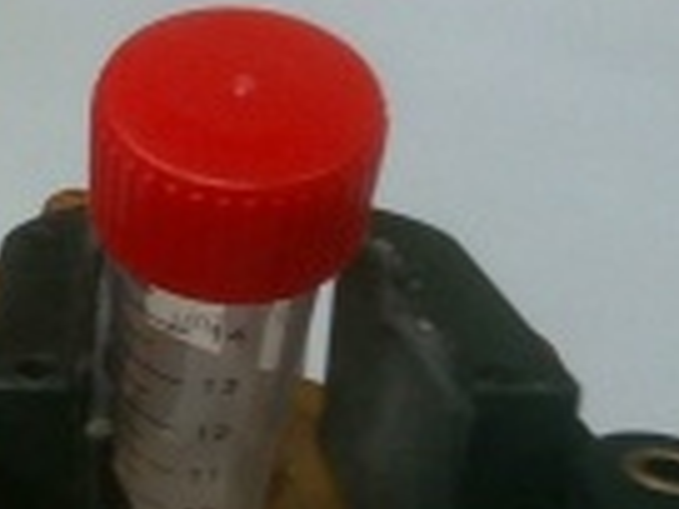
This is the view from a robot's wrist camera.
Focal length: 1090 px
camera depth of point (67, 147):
10.3 in
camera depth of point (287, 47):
3.0 in
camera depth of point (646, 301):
9.6 in
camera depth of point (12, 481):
2.8 in
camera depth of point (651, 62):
11.8 in
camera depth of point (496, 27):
12.1 in
